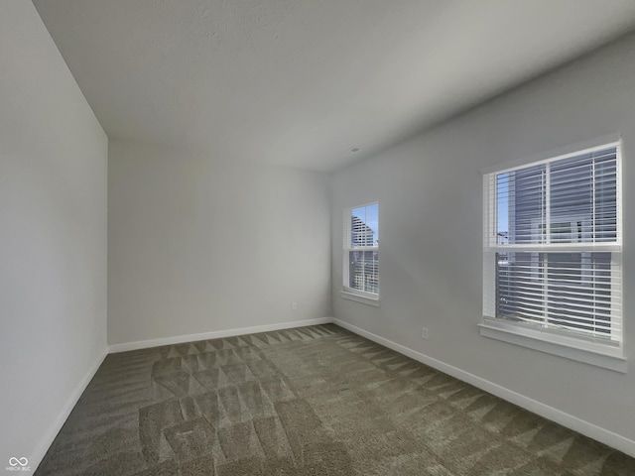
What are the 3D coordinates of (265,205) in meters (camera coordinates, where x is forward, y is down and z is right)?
(4.44, -0.51, -0.82)

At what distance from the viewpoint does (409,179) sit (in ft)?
11.2

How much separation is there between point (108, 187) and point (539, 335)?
4.72m

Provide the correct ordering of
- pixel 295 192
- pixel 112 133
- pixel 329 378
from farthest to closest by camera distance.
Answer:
pixel 295 192 > pixel 112 133 > pixel 329 378

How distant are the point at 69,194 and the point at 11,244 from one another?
0.95m

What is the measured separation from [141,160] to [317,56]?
2856mm

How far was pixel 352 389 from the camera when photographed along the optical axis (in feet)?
8.47

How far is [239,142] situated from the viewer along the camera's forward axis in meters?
3.62

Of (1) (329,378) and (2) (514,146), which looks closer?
(2) (514,146)

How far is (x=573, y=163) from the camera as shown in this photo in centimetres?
208

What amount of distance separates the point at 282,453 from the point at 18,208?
2038 mm

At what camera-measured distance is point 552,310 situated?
2.19 meters

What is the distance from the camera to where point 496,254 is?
2570 millimetres

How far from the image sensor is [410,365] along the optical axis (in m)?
3.10

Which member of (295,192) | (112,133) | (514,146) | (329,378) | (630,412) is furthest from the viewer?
(295,192)

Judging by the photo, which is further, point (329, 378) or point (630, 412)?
point (329, 378)

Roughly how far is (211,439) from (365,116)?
303 cm

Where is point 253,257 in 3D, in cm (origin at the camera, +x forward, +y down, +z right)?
(434, 30, -99)

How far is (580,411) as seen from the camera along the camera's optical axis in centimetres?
195

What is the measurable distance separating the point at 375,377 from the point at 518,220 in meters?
1.96

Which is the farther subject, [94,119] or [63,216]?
[94,119]

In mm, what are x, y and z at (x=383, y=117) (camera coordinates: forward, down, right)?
(2916, -1246, 682)

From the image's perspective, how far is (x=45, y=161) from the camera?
69.7 inches
